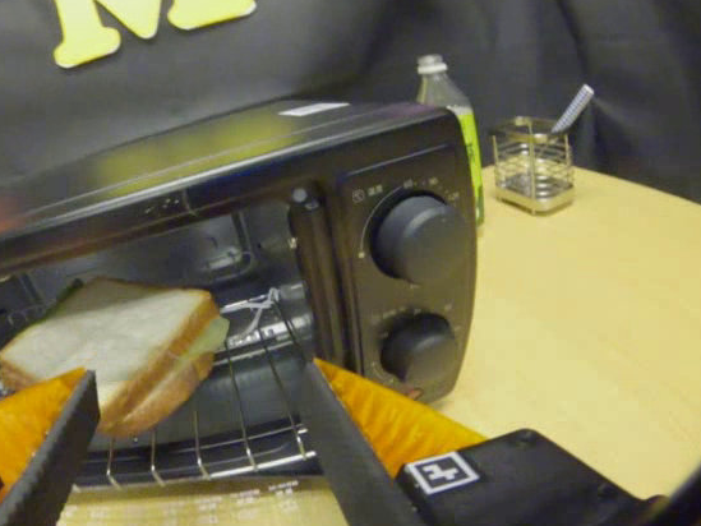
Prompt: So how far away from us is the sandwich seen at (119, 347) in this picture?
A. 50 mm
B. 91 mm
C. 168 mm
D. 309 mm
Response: C

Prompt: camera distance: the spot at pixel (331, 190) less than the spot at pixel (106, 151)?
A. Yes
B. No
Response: A

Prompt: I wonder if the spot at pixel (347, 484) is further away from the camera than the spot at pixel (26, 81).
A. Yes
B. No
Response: B

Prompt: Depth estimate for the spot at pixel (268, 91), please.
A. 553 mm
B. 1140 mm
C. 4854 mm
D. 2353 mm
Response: A

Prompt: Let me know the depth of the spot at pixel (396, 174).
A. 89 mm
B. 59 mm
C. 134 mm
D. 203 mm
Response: C

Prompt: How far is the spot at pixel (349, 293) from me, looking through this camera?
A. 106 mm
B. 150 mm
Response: B

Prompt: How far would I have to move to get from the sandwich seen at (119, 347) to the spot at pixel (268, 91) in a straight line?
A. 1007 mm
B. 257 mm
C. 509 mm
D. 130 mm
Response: C

